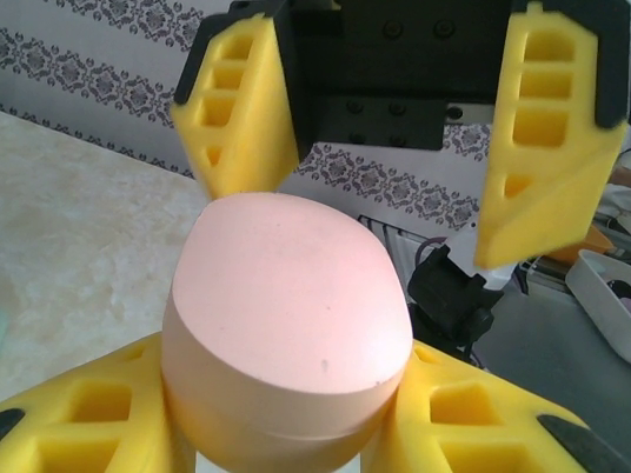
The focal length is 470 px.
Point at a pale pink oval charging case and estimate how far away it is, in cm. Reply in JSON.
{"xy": [286, 326], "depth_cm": 6.4}
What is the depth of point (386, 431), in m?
0.066
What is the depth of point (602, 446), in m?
0.056
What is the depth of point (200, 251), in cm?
8.0
